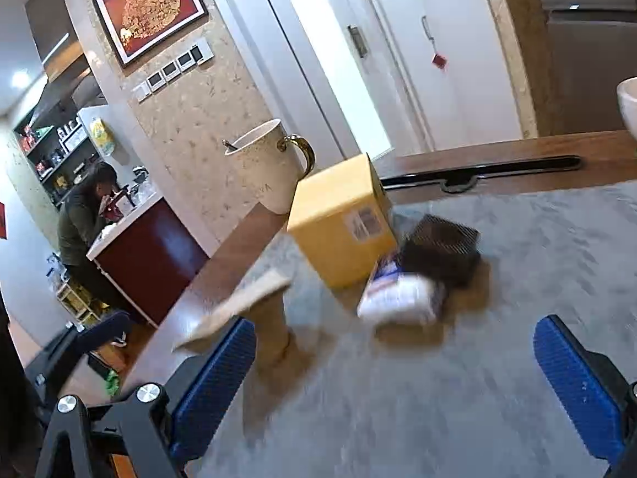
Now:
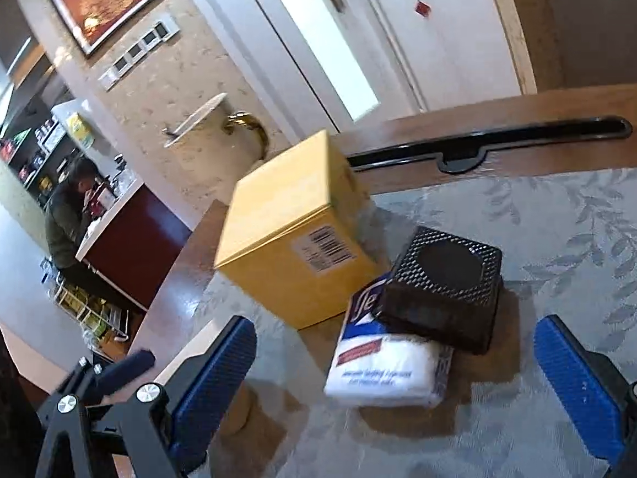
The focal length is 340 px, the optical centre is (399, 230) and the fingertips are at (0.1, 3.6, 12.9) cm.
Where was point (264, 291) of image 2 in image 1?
[318, 254]
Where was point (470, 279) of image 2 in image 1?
[457, 243]
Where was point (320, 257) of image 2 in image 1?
[362, 229]
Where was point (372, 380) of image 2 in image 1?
[391, 302]
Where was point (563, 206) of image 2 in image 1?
[526, 213]
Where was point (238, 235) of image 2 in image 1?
[305, 213]
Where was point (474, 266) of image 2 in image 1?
[460, 237]
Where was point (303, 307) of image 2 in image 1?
[340, 269]
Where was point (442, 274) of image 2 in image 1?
[439, 239]
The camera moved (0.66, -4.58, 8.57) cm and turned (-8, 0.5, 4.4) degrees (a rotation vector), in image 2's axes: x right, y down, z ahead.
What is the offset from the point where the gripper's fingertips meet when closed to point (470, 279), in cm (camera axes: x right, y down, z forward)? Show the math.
Same point in image 1: (457, 243)
Lens distortion: small
Without the rotation = (457, 243) rotated by (8, -0.5, -4.4) degrees = (453, 191)
Disparity in y = 191 - 279 = -88 px
Pixels from centre = 191 - 230 = -39 px
Depth = (focal length * move down - pixels from centre * move ahead) / disparity = (340 * (-4.58) - (-39) * 8.57) / (-88) = (-1557.2 - (-334.23)) / (-88) = -1222.97 / (-88) = 13.9 cm
Right of the camera = (x - centre x) * depth / focal length = (470 - 399) * 13.9 / 340 = 2.9 cm
Down from the camera = (y - centre y) * depth / focal length = (279 - 230) * 13.9 / 340 = 2.0 cm
From the fingertips = (right, down, depth) - fingertips = (2.9, 2.0, 13.9) - (0.1, 3.6, 12.9) = (2.8, -1.6, 1.0) cm
Is that point where the fingertips would close? maybe
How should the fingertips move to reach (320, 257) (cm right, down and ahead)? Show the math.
Same point in image 1: (362, 229)
Lens distortion: small
Without the rotation = (362, 229) rotated by (8, -0.5, -4.4) degrees = (357, 184)
Disparity in y = 184 - 257 = -73 px
Pixels from centre = 184 - 230 = -46 px
Depth = (focal length * move down - pixels from centre * move ahead) / disparity = (340 * (-4.58) - (-46) * 8.57) / (-73) = (-1557.2 - (-394.22)) / (-73) = -1162.98 / (-73) = 15.9 cm
Right of the camera = (x - centre x) * depth / focal length = (320 - 399) * 15.9 / 340 = -3.7 cm
Down from the camera = (y - centre y) * depth / focal length = (257 - 230) * 15.9 / 340 = 1.3 cm
From the fingertips = (right, down, depth) - fingertips = (-3.7, 1.3, 15.9) - (0.1, 3.6, 12.9) = (-3.8, -2.3, 3.0) cm
Is that point where the fingertips would close? no
